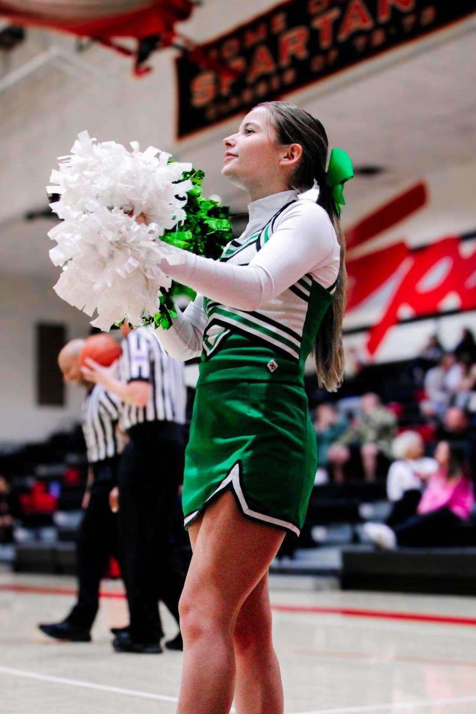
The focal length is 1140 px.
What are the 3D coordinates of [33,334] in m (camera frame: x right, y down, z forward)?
(-4.21, -0.46, 23.75)

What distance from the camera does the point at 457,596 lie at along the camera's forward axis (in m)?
9.40

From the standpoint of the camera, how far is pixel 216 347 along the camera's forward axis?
7.52 feet

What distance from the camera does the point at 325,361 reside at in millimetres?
2482

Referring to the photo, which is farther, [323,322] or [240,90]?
[240,90]

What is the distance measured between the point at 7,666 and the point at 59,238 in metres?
3.39

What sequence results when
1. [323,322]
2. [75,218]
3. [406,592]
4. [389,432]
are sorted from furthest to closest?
1. [389,432]
2. [406,592]
3. [323,322]
4. [75,218]

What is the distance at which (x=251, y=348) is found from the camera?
7.39 feet

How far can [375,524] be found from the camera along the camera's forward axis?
10.1m

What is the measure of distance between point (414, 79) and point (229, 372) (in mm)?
10063

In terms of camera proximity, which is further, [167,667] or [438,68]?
[438,68]

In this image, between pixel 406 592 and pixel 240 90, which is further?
pixel 240 90

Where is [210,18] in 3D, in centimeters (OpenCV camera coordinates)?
(-33, -409, 1395)

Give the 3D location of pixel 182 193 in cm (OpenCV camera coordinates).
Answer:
(-10, -30, 213)

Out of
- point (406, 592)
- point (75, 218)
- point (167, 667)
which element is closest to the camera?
point (75, 218)

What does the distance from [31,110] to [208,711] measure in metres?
17.0

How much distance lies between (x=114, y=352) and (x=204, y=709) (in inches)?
128

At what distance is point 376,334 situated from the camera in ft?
54.4

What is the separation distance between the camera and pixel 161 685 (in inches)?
169

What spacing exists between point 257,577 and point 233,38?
11.8 m

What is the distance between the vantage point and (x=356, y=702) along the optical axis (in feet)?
12.9

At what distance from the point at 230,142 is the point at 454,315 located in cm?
1332

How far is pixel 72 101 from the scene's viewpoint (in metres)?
17.0
